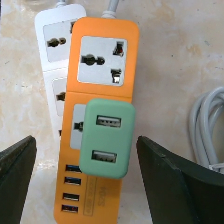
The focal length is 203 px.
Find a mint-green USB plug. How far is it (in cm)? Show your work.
Location: (106, 138)
Edges: (101, 175), (112, 100)
Apparent span = √((112 - 101)² + (175 - 100)²) = 76 px
Real span ≈ 3.8 cm
Distance from the camera = focal length · real span / apparent span = 203 · 3.8 / 76 = 10.2 cm
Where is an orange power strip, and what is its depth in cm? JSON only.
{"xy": [100, 70], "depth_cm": 14.5}
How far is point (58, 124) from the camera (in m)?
0.182
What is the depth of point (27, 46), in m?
0.217
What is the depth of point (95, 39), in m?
0.145
